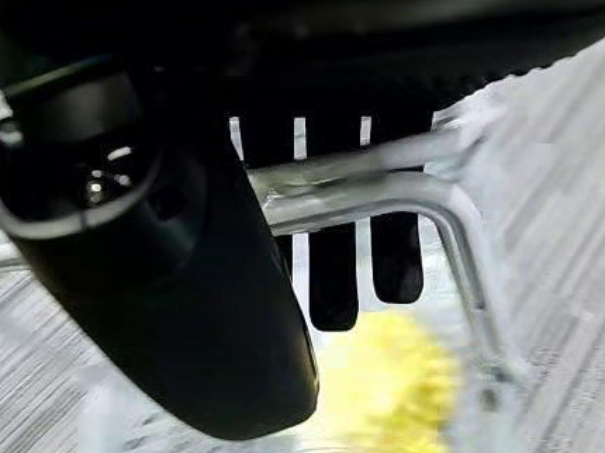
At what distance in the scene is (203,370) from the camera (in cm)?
6.7

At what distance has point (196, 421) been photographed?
0.252 feet

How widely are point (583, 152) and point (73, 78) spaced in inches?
36.66

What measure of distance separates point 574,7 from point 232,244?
2.04 inches

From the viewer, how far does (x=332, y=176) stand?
0.094 m

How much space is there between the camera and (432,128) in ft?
0.298

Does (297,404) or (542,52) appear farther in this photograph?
(297,404)

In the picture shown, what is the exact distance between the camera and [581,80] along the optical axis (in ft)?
2.959

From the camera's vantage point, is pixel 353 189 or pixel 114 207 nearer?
pixel 114 207

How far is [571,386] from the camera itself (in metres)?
0.574

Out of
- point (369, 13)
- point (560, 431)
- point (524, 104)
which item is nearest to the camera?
point (369, 13)

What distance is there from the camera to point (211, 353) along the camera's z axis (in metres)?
0.066

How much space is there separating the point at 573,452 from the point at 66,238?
0.672m

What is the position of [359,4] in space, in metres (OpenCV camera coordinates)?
(0.006, -0.024, 0.048)

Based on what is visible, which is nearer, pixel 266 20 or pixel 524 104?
pixel 266 20

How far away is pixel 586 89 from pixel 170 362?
1.060 metres

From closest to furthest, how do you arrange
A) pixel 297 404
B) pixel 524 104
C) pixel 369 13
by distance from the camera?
pixel 369 13 → pixel 297 404 → pixel 524 104

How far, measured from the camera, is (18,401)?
64.3 centimetres

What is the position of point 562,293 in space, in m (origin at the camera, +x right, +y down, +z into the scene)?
(0.395, 0.103, 0.649)

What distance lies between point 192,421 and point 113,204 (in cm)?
4.7

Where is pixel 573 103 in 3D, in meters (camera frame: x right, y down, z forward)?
(0.540, -0.245, 0.870)

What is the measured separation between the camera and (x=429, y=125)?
0.090 m

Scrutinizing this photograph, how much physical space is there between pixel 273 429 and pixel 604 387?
2.170 ft
